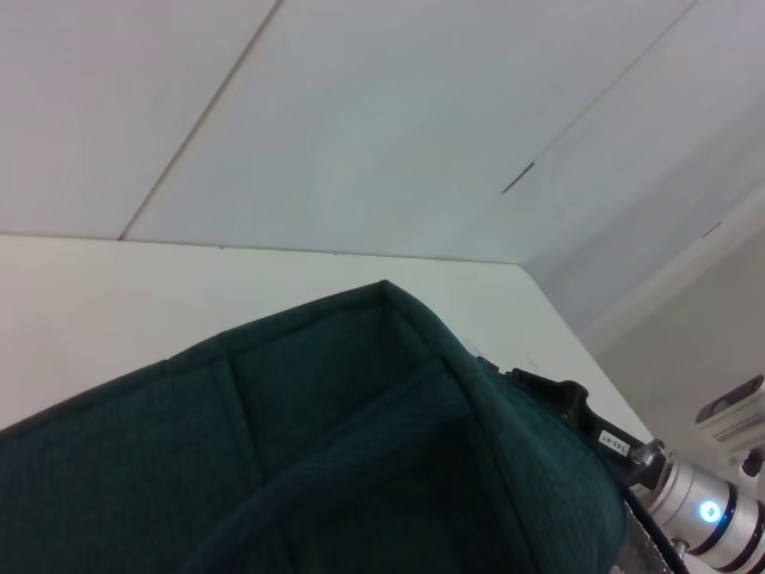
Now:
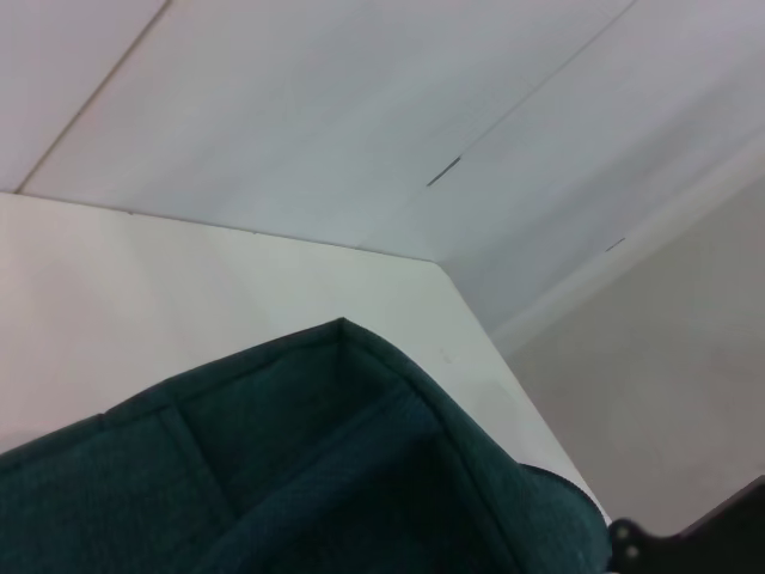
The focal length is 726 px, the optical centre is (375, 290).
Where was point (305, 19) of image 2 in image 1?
[368, 57]
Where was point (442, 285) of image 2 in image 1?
[525, 286]
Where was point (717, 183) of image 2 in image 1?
out of view
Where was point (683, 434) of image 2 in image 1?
out of view
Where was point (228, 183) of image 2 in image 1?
[307, 211]
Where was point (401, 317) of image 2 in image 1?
[482, 323]
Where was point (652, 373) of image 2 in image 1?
[757, 360]
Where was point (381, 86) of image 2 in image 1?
[447, 107]
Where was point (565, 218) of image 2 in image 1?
[651, 209]
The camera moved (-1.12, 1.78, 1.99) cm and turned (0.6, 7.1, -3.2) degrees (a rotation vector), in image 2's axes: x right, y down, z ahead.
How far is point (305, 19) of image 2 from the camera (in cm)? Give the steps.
Same point in image 1: (368, 57)
Lens distortion: small
Without the rotation = (368, 57) rotated by (-0.6, -7.1, 3.2) degrees = (291, 61)
Shift in y = 61 - 19 = 42 px
Pixels from centre = 61 - 290 = -229 px
Depth = (focal length * move down - pixels from centre * move ahead) / shift = (726 * 1.78 - (-229) * 1.99) / 42 = (1292.28 - (-455.71)) / 42 = 1747.99 / 42 = 41.6 cm
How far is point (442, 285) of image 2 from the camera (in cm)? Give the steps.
Same point in image 1: (525, 286)
Lens distortion: small
Without the rotation = (525, 286) rotated by (-0.6, -7.1, 3.2) degrees = (433, 299)
Shift in y = 299 - 285 = 14 px
Pixels from centre = 299 - 290 = 9 px
Depth = (focal length * move down - pixels from centre * move ahead) / shift = (726 * 1.78 - 9 * 1.99) / 14 = (1292.28 - 17.91) / 14 = 1274.37 / 14 = 91.0 cm
